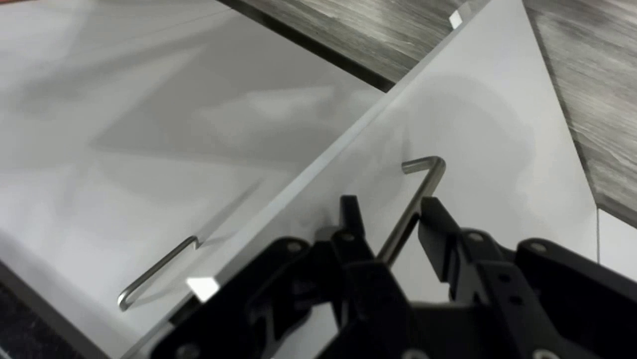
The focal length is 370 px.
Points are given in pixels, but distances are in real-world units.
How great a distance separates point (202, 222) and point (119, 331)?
0.519 ft

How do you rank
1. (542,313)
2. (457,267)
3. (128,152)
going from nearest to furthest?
(542,313) → (457,267) → (128,152)

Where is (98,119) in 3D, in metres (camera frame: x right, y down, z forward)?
(-0.337, -0.091, 0.555)

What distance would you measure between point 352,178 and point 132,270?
36.6 centimetres

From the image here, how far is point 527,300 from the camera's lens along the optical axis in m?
0.09

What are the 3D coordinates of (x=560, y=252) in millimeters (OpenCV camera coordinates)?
(77, 23, 118)

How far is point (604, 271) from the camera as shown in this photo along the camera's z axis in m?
0.11

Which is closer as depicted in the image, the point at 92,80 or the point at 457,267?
the point at 457,267

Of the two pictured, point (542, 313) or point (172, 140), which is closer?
point (542, 313)

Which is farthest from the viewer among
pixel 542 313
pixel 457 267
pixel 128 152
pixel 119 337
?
pixel 128 152

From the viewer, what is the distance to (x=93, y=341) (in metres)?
0.37

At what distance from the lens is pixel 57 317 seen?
0.38 m

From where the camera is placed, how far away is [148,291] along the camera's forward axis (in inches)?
16.39

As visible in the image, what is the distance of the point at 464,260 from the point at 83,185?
0.51 m

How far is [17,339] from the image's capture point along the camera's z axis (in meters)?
0.36

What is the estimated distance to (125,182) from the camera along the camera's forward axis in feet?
1.64

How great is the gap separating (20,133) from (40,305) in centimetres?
26.3

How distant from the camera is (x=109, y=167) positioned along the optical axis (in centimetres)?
50.9

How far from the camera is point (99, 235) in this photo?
0.44m

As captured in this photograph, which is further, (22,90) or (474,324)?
(22,90)

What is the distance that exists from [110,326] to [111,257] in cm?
8.2

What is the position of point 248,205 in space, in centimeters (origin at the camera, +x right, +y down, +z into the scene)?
(-10.5, 3.7, 52.7)

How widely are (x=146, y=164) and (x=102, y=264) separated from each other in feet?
0.52
